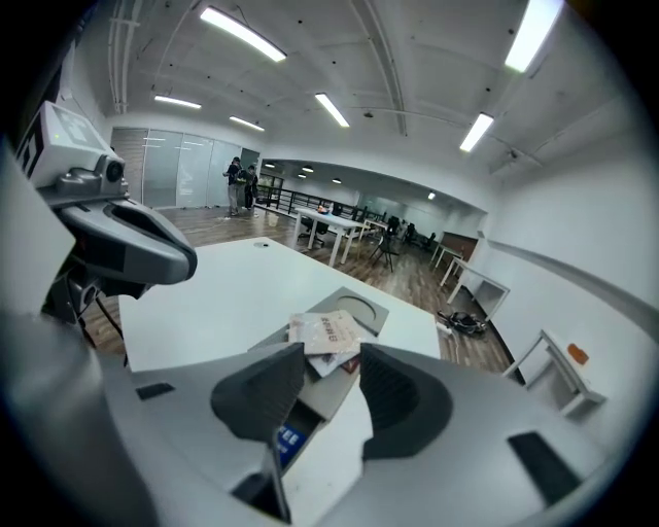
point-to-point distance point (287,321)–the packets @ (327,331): 5.6 in
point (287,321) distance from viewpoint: 11.8 in
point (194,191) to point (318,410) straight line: 241.6 in
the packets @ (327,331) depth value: 7.4 in
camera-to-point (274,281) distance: 16.2 in
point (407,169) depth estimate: 135.5 in
